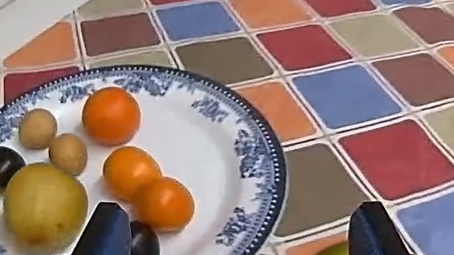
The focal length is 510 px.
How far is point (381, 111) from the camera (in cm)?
38.1
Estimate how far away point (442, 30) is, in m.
0.486
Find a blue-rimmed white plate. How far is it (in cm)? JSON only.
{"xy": [206, 136], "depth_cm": 34.8}
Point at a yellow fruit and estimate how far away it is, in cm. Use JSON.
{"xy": [46, 203], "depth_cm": 24.8}
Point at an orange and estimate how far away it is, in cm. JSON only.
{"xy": [109, 118], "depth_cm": 32.6}
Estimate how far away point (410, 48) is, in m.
0.456
